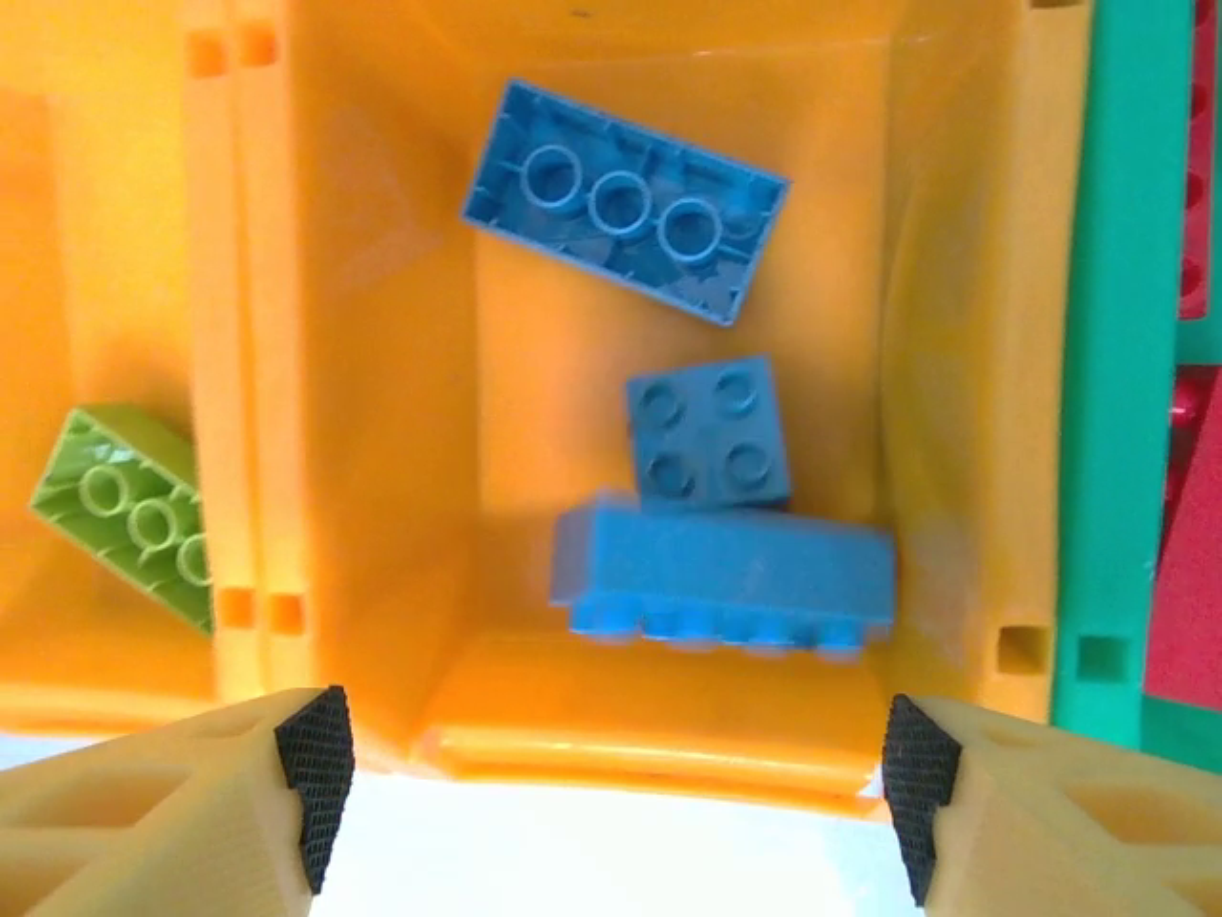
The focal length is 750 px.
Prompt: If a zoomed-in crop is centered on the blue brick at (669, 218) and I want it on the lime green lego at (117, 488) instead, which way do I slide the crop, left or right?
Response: left

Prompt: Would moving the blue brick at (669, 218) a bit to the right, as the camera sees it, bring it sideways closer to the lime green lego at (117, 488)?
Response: no

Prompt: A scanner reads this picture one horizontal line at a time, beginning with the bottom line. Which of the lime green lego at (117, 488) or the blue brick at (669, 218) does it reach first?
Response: the lime green lego

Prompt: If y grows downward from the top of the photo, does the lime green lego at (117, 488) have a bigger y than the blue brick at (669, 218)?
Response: yes

